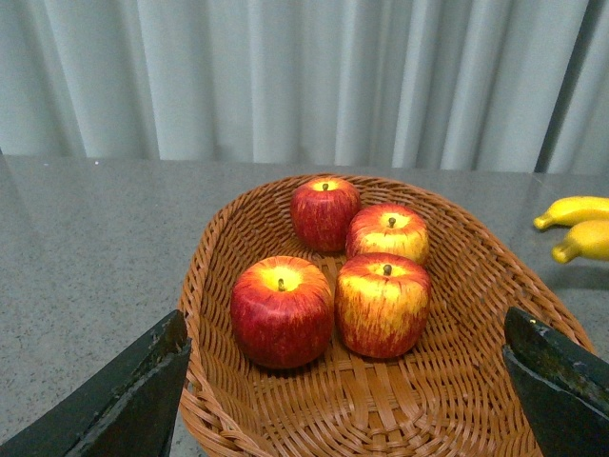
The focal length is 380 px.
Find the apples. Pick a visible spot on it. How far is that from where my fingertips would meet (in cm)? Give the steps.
Where the fingertips would meet: pixel (337, 314), depth ≈ 10.2 cm
Apples: pixel (383, 303), depth ≈ 24.0 cm
Ahead = object depth - fingertip depth = 24.0 - 10.2 = 13.8 cm
Right of the fingertips ≈ 4.1 cm
Down from the fingertips ≈ 2.2 cm
Distance = √(ahead² + right² + down²) = √(13.8² + 4.1² + 2.2²) = 14.6 cm
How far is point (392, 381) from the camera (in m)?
0.251
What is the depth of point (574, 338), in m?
0.209
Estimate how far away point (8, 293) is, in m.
0.345
